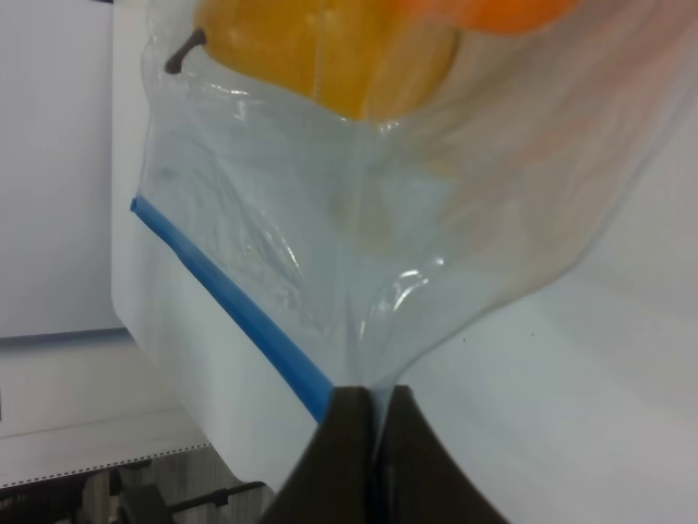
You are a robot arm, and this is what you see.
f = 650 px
* **blue strip pixel:** (229,310)
* **camera depth of the surface at (249,205):** 424 millimeters
